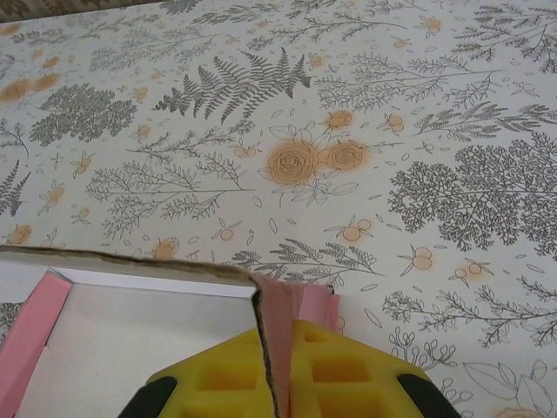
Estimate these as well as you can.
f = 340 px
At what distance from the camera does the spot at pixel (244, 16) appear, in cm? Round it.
39 centimeters

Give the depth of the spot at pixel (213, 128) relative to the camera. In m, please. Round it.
0.31 meters

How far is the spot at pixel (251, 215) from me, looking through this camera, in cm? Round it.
25 centimeters

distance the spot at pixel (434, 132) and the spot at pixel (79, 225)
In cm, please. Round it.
30 centimeters

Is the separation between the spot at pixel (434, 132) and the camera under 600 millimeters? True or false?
True

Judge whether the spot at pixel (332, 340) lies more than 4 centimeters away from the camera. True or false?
True

